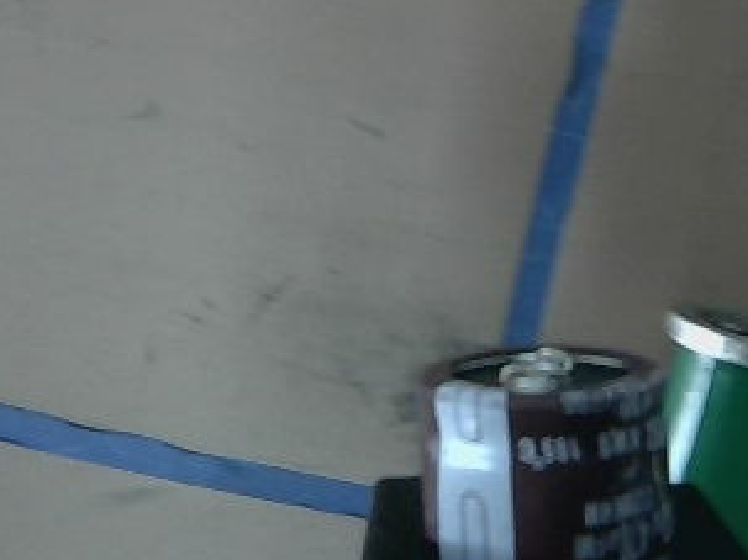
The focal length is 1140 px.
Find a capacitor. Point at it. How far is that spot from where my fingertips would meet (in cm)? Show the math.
Where the fingertips would meet: at (539, 549), depth ≈ 16.0 cm
Capacitor: at (546, 474), depth ≈ 12.5 cm
Forward = object depth - fingertip depth = 12.5 - 16.0 = -3.5 cm
Right of the fingertips ≈ -0.2 cm
Down from the fingertips ≈ -2.1 cm
Straight-line distance = sqrt(forward^2 + right^2 + down^2) = sqrt((-3.5)^2 + (-0.2)^2 + (-2.1)^2) = 4.1 cm
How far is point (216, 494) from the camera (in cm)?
32.1
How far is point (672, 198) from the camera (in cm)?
30.8
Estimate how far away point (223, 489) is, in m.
0.32
